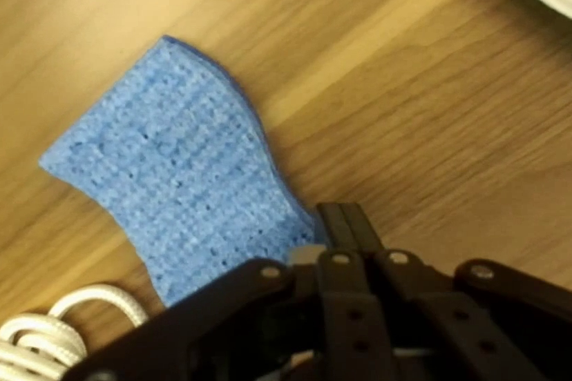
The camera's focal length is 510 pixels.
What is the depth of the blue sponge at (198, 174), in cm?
19.5
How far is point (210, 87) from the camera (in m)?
0.180
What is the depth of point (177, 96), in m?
0.182
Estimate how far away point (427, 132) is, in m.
0.198
